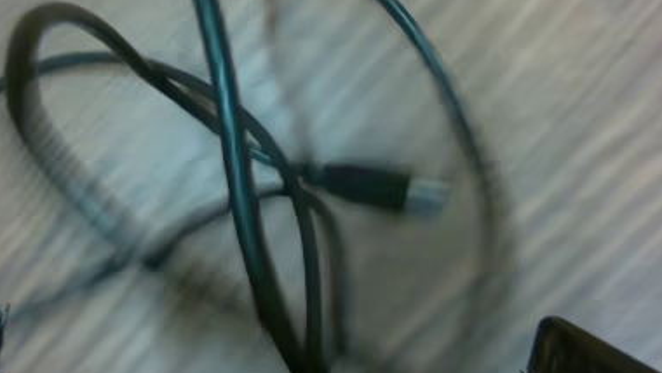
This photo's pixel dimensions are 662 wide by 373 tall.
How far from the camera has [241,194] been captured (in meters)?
0.204

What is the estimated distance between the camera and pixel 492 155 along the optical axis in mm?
206

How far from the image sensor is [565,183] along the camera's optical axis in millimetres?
206

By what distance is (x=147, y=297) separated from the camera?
0.204m

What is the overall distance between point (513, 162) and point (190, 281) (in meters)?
0.122

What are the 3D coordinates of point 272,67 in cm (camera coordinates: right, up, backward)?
(-2.2, 4.4, -20.5)

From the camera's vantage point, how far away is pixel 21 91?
0.204 meters

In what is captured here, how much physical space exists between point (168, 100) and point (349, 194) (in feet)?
0.247

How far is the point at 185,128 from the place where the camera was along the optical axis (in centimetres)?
20.4

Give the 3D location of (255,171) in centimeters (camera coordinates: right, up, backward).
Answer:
(-2.8, 0.6, -20.5)

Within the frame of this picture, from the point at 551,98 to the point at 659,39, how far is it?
4.3 cm

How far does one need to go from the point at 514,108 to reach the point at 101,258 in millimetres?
159

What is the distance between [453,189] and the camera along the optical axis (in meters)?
0.206

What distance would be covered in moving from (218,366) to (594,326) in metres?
0.130

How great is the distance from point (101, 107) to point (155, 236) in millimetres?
53

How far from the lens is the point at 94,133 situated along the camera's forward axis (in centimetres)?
20.4

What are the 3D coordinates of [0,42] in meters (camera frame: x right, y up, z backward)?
(-0.129, 0.056, -0.204)

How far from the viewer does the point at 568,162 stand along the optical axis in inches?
8.12
